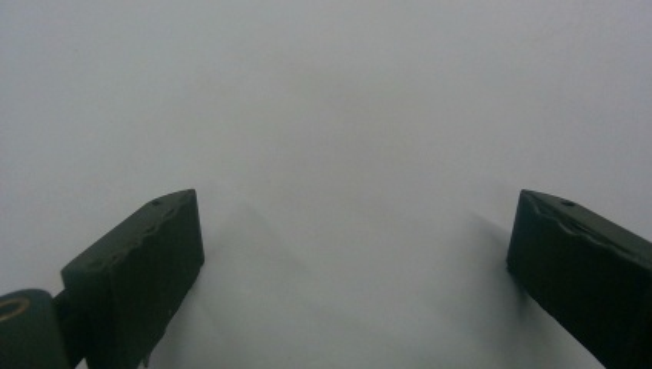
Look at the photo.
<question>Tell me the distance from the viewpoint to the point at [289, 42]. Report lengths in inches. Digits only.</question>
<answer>5.4</answer>
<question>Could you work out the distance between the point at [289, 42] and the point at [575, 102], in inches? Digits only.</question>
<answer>4.4</answer>
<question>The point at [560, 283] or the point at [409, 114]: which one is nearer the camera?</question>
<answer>point at [560, 283]</answer>
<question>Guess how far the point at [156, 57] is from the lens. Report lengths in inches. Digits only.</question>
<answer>5.2</answer>
